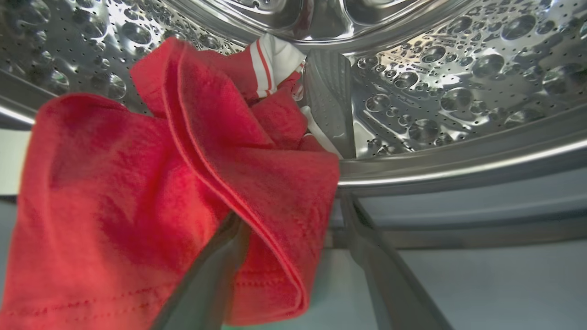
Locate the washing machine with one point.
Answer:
(458, 68)

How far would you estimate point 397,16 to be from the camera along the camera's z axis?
27.9 centimetres

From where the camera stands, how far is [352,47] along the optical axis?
0.304 meters

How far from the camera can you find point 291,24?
30.6 cm

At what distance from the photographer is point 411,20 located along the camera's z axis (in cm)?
27.5

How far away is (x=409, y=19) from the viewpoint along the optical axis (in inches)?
10.85
